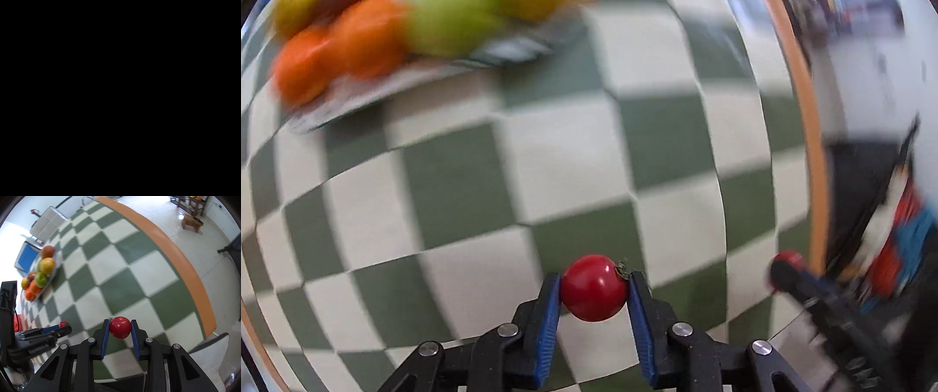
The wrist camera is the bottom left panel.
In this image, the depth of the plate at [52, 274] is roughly 22.1 cm.
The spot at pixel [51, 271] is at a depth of 21.6 cm.
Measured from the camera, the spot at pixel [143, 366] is 15.8 cm away.
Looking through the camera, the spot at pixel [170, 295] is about 15.6 cm away.
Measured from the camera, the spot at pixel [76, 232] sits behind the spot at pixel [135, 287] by 7.0 cm.
